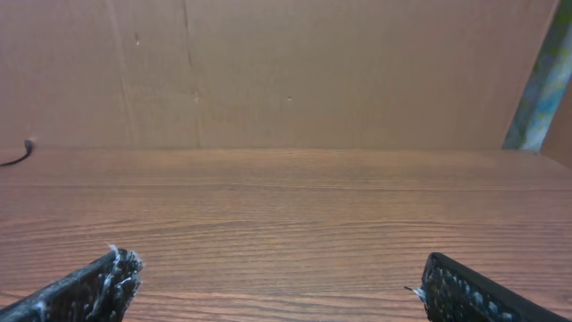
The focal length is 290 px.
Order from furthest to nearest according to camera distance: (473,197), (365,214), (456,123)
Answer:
(456,123)
(473,197)
(365,214)

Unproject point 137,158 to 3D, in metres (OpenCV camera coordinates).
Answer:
(-0.299, -0.002, 0.590)

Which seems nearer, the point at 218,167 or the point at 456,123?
the point at 218,167

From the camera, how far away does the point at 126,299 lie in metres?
0.087

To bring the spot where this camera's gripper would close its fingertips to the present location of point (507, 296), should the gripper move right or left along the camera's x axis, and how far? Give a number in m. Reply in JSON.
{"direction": "right", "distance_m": 0.051}

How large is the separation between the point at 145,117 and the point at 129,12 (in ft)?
0.657

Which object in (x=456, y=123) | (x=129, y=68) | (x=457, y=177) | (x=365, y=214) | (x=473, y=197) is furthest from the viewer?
(x=456, y=123)

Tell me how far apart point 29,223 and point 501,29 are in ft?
2.767

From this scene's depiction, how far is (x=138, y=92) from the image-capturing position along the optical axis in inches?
23.35

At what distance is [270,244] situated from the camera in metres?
0.367

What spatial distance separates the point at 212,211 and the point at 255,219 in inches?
2.65

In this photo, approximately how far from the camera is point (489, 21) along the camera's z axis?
0.530 m

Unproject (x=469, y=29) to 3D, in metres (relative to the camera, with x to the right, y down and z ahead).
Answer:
(0.347, -0.241, 0.535)

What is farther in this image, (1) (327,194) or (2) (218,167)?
(2) (218,167)

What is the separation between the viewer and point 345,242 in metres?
0.368

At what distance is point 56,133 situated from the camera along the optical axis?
632 millimetres

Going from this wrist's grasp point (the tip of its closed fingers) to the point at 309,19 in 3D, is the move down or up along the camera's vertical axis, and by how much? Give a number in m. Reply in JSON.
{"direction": "up", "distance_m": 0.293}

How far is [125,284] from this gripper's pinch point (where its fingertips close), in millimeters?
48

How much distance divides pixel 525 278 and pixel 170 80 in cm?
63.3

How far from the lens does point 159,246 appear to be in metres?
0.362

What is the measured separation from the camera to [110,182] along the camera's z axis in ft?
1.665

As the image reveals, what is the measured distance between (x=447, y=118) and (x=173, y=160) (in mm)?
575

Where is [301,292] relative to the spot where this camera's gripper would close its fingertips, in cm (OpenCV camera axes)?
(1.9, 10.4, 20.8)

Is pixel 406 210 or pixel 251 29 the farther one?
pixel 251 29

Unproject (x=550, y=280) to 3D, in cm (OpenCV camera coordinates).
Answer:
(29.1, 13.2, 31.5)

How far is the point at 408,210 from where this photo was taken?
43.0cm

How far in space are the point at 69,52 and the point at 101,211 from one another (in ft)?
1.143
